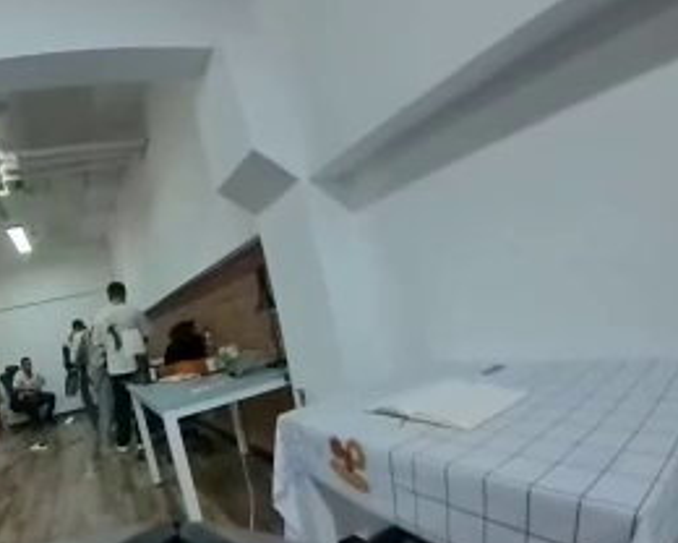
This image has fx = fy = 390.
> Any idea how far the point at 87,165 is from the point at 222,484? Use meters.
approx 3.08 m
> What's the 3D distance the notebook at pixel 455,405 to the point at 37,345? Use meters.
Close to 5.84 m.
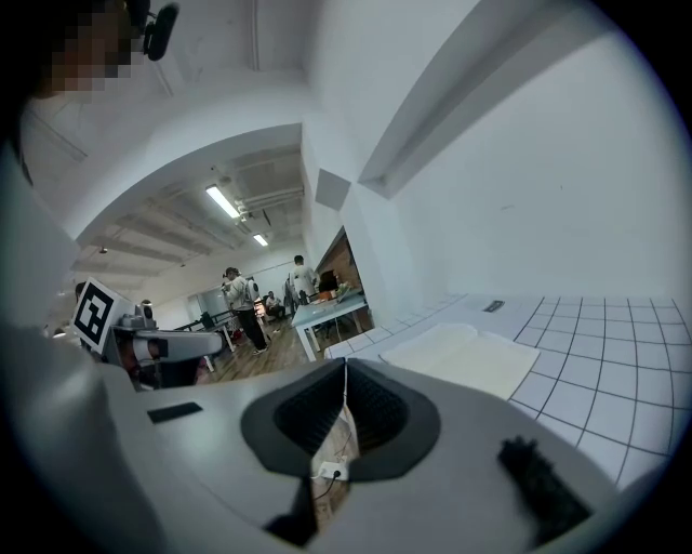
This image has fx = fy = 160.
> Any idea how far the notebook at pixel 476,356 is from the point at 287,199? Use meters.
approx 3.65 m
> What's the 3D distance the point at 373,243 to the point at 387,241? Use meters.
Close to 0.09 m.
